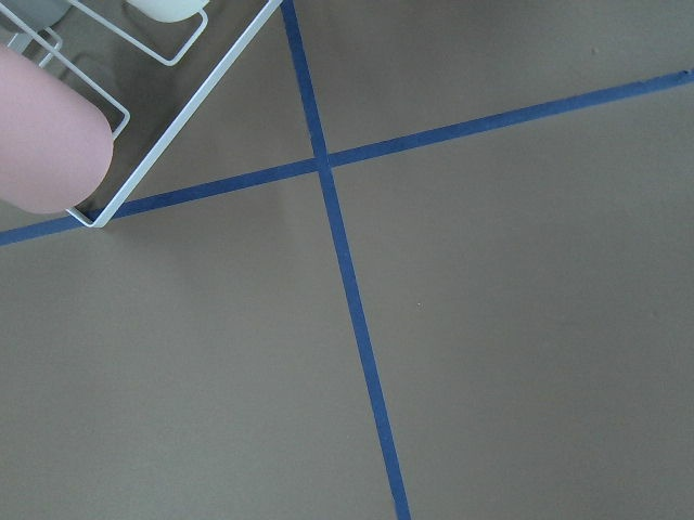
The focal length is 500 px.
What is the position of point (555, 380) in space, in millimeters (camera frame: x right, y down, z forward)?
(151, 86, 366)

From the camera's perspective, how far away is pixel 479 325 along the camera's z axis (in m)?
0.367

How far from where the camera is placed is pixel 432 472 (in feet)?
1.217

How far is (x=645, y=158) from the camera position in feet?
1.178

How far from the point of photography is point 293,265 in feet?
1.215

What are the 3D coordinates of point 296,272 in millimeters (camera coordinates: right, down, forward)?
(-37, 7, 370)

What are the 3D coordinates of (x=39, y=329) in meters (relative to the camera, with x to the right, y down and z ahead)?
(-0.231, 0.050, 0.378)

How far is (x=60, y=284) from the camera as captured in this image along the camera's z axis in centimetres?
37.6

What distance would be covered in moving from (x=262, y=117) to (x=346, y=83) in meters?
0.065

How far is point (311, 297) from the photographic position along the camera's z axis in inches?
14.59

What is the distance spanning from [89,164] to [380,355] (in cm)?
22.9

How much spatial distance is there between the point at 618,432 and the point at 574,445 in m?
0.033

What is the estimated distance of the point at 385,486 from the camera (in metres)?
0.372

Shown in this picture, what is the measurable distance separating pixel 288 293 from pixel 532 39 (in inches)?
9.96

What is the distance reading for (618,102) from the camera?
359mm

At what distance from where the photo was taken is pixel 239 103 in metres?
0.368

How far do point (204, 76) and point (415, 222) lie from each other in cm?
18.7

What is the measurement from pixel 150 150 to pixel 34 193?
0.102 m
